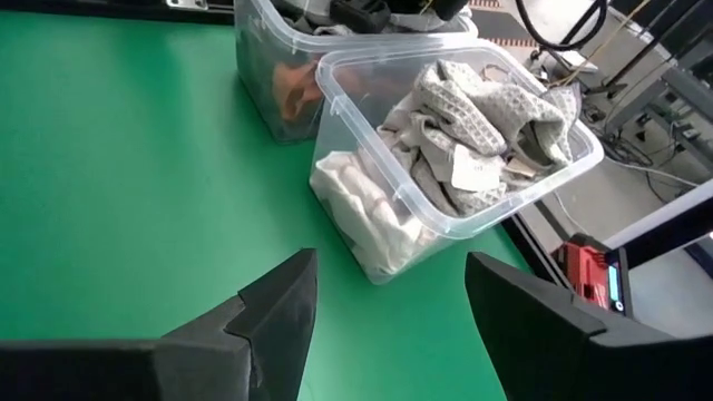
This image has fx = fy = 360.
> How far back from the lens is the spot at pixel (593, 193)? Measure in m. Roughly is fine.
Its depth is about 2.07 meters.
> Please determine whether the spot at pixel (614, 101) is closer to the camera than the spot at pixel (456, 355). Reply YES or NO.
NO
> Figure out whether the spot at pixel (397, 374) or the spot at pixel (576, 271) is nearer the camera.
It's the spot at pixel (397, 374).
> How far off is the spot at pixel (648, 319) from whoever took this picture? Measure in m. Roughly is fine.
The camera is 1.63 meters from the spot at pixel (648, 319).
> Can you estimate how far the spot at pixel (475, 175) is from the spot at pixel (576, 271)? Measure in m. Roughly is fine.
~1.16 meters
